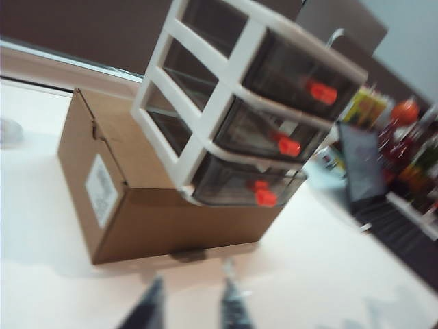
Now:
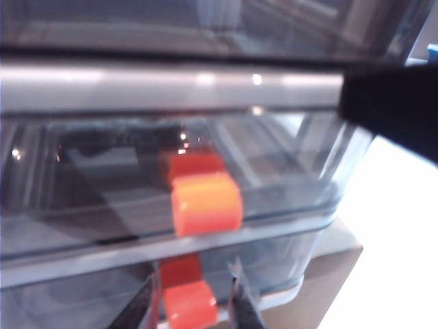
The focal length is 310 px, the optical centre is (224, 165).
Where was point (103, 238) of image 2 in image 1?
[257, 152]
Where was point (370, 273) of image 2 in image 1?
[281, 220]
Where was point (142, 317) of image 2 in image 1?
on the gripper
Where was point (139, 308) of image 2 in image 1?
on the gripper
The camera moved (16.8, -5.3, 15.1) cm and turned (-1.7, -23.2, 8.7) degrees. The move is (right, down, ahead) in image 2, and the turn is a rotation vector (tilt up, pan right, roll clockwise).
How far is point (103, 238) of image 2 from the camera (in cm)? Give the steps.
Match in image 1: (257, 152)
Lens distortion: small
Corrected for the turn = (257, 152) rotated by (1.7, 23.2, -8.7) degrees = (394, 124)
Shift in x = 394 - 103 = 291 px
Pixels from centre = 394 - 224 = 170 px
Depth = (focal length * move right - pixels from centre * move ahead) / shift = (310 * 16.8 - 170 * 15.1) / 291 = (5208 - 2567) / 291 = 2641 / 291 = 9.1 cm
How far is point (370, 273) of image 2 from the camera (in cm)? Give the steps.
Match in image 1: (281, 220)
Lens distortion: small
Corrected for the turn = (281, 220) rotated by (1.7, 23.2, -8.7) degrees = (438, 198)
Shift in y = 198 - 273 = -75 px
Pixels from centre = 198 - 165 = 33 px
Depth = (focal length * move down - pixels from centre * move ahead) / shift = (310 * (-5.3) - 33 * 15.1) / (-75) = (-1643 - 498.3) / (-75) = -2141.3 / (-75) = 28.6 cm
